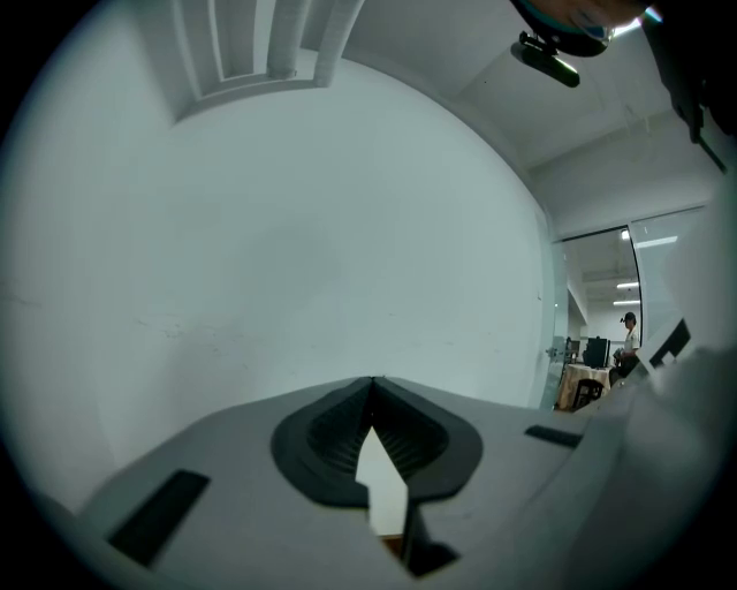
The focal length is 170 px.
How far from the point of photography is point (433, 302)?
599 millimetres

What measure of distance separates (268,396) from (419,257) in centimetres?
63.3

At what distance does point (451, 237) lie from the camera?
2.181 ft

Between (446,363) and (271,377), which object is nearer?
(271,377)

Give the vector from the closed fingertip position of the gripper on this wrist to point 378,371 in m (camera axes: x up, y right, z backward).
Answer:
(-0.187, 0.018, -0.391)

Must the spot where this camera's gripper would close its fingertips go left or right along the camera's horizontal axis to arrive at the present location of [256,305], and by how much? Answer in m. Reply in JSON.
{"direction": "left", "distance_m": 0.296}

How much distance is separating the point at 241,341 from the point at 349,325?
11.43 inches

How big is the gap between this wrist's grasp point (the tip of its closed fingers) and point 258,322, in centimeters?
40.5

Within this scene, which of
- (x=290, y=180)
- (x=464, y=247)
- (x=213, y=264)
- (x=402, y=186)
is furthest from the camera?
(x=464, y=247)

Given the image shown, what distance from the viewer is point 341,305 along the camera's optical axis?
478 millimetres

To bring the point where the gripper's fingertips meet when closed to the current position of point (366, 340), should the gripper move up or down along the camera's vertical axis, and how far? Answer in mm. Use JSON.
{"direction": "down", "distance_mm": 86}

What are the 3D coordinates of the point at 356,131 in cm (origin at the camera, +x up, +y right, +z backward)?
(63.7, -5.3, -53.9)

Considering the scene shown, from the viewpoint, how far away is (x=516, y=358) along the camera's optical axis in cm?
83.6

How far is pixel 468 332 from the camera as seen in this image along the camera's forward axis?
2.167 feet

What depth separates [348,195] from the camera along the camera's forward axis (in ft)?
1.668

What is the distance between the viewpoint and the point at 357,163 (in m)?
0.530

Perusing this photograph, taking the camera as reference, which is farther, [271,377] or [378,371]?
[378,371]

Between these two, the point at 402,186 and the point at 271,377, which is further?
the point at 402,186

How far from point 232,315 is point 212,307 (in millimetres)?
58

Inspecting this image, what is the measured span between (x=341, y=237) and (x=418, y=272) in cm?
28.3

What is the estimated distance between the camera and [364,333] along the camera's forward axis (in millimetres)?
496

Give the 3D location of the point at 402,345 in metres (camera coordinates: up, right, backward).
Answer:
(-0.168, 0.105, -0.539)

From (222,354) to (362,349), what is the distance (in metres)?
0.377

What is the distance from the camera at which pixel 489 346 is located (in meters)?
0.721

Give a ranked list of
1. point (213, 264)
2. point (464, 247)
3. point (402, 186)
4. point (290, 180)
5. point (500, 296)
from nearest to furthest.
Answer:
point (213, 264) < point (290, 180) < point (402, 186) < point (464, 247) < point (500, 296)

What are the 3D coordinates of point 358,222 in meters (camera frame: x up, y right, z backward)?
(0.217, -0.035, -0.515)

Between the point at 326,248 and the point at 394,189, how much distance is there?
0.345 metres
